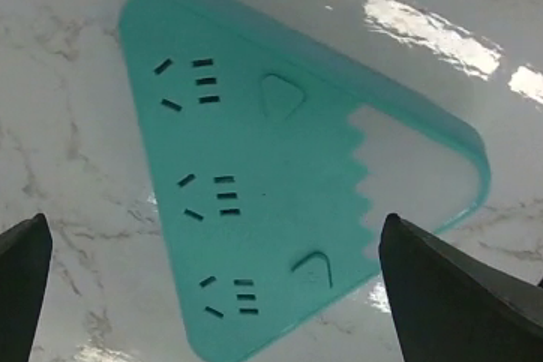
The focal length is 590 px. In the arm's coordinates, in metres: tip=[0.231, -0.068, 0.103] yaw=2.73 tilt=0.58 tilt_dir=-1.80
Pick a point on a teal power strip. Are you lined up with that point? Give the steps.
Teal power strip: pixel (245, 104)
Where the gripper would land: (234, 163)
Error right in the picture ≈ 0.003 m
Error up in the picture ≈ 0.022 m
Picture right, in the arm's axes = (cos(yaw), sin(yaw)) = (cos(2.73), sin(2.73)) = (-0.916, 0.400)
Picture up, in the arm's axes = (-sin(yaw), cos(yaw)) = (-0.400, -0.916)
Move = error right × picture right + error up × picture up = 0.003 × (-0.916, 0.400) + 0.022 × (-0.400, -0.916) = (-0.012, -0.019) m
Goal = tip + move = (0.231, -0.068) + (-0.012, -0.019) = (0.219, -0.087) m
Distance to move = √((-0.012)² + (-0.019)²) = 0.022 m
Lined up (within 0.02 m)? 0.022 ≥ 0.02, so no
